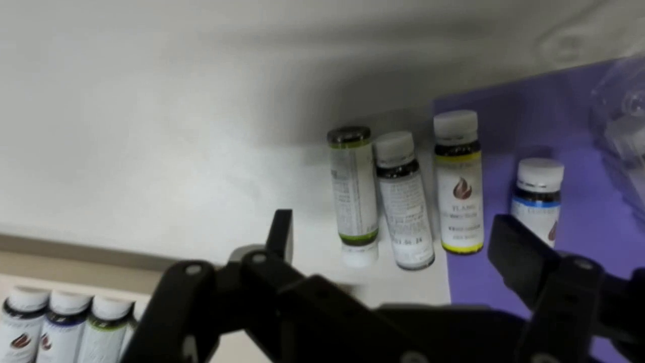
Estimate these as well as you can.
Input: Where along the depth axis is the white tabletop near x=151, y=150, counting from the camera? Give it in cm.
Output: Its depth is about 21.5 cm.
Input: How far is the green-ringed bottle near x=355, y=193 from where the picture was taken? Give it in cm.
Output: Looks like 20.1 cm.
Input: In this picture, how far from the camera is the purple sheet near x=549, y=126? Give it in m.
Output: 0.211 m, roughly.
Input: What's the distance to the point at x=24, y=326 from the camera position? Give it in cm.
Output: Depth: 22.2 cm.
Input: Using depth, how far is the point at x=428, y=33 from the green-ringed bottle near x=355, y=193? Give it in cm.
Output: The distance is about 9.3 cm.
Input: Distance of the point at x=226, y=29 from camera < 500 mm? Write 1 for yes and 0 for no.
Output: 1
